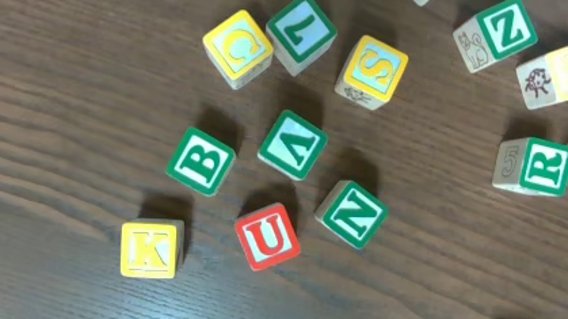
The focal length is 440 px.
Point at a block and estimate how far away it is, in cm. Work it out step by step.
Position in the image: (237, 44)
Edge pixels: (215, 67), (262, 32)
Size in pixels = √((262 − 215)² + (67 − 32)²) = 59 px
Actual size ≈ 3.3 cm
Depth = focal length × actual size / size in pixels = 440 × 3.3 / 59 = 24.6 cm
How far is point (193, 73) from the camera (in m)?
0.27
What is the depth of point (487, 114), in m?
0.29
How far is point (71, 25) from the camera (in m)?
0.27
